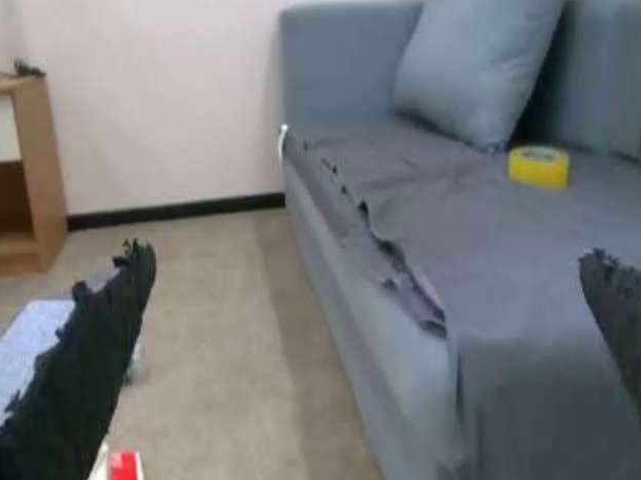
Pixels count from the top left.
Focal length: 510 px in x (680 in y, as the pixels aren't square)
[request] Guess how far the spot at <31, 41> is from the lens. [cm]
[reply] Approx. 172.7 cm.
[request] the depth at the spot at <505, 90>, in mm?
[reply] Approx. 1236 mm.
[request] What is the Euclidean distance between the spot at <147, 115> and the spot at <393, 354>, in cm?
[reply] Approx. 148.3 cm.
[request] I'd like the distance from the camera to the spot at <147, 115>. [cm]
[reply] Approx. 185.3 cm.
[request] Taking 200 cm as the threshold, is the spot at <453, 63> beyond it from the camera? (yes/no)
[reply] No.
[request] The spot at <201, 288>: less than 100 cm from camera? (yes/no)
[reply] No.
